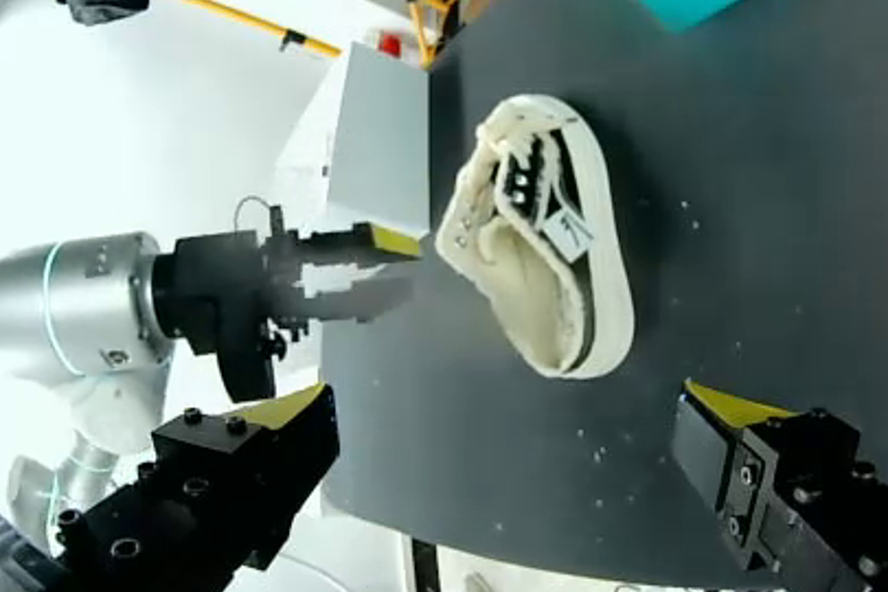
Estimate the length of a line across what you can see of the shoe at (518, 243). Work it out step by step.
Actual size ≈ 13.1 cm
Opposite edges: (443, 258), (613, 225)
Size in the image = √((613 - 443)² + (258 - 225)²) = 173 px
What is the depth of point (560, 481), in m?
0.330
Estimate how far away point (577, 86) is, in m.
0.424
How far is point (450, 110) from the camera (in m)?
0.616
